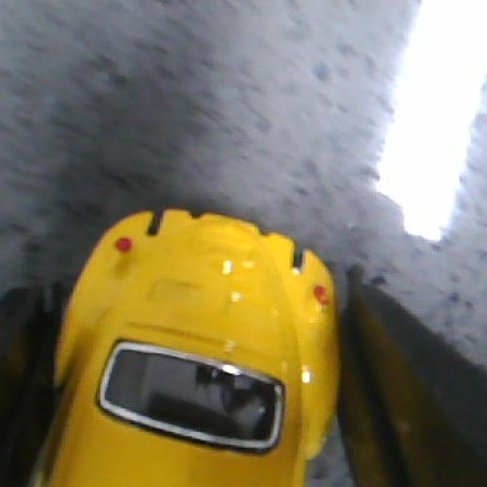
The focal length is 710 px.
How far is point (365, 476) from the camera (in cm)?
10.6
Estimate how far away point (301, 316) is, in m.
0.111
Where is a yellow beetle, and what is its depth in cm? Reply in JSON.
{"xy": [196, 375], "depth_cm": 9.9}
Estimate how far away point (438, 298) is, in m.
0.140
